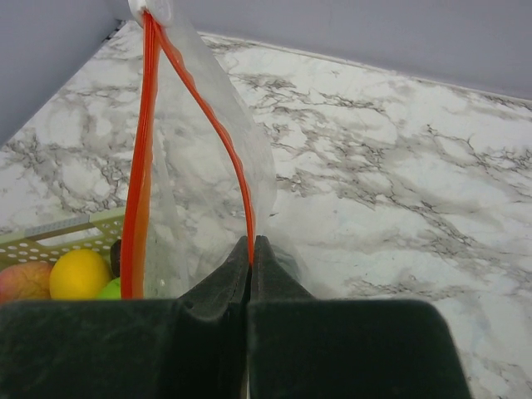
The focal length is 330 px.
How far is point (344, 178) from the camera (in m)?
0.425
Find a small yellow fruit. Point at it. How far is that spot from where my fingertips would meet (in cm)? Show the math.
Where the fingertips would meet: pixel (254, 244), depth ~ 14.9 cm
Small yellow fruit: pixel (80, 274), depth ~ 35.4 cm
Forward = object depth - fingertip depth = 35.4 - 14.9 = 20.5 cm
Right of the fingertips ~ -20.0 cm
Down from the fingertips ~ 6.1 cm
Total distance = sqrt(forward**2 + right**2 + down**2) = sqrt(20.5**2 + (-20.0)**2 + 6.1**2) = 29.3 cm
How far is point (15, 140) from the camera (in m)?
0.575
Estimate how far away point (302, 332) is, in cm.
3.2
